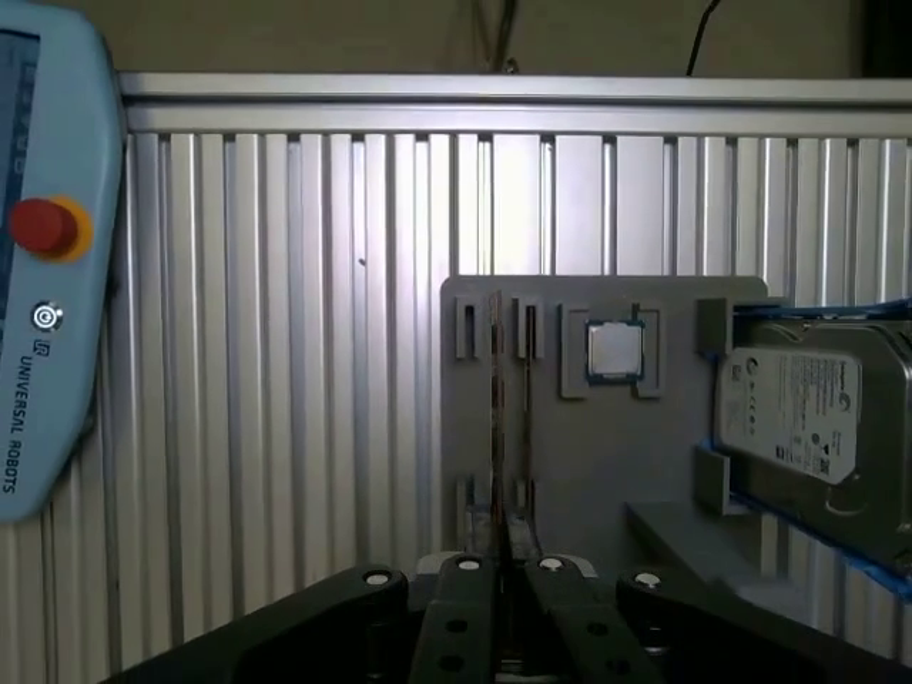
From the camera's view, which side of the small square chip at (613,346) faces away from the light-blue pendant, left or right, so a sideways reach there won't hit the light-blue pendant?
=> right
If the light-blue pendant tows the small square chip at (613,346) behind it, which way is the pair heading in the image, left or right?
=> left
